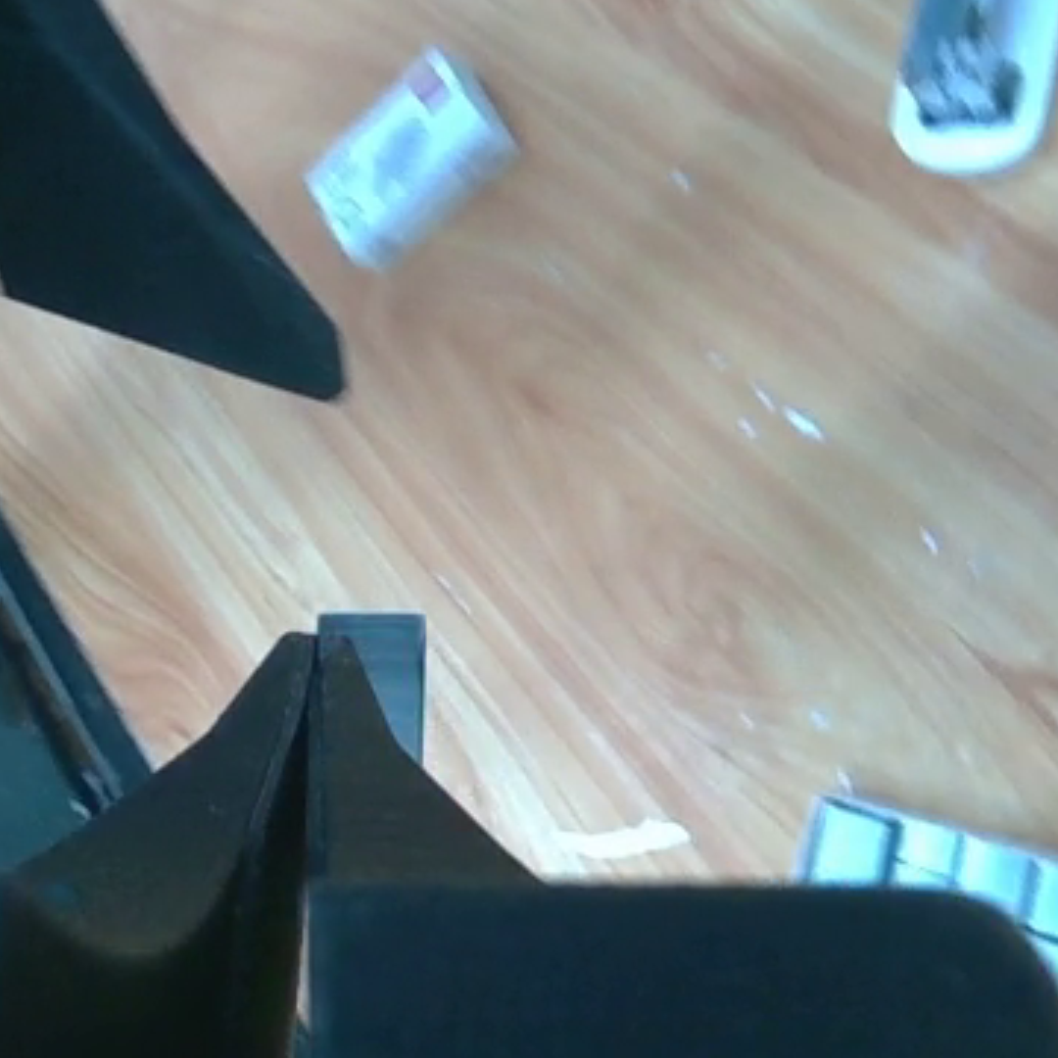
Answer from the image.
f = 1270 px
> Need the small white-grey box's length. (in inches) No need to be exact.
Somewhere around 2 in.
> Would a 2 in slot accommodate the small white-grey box widthwise? True or false?
True.
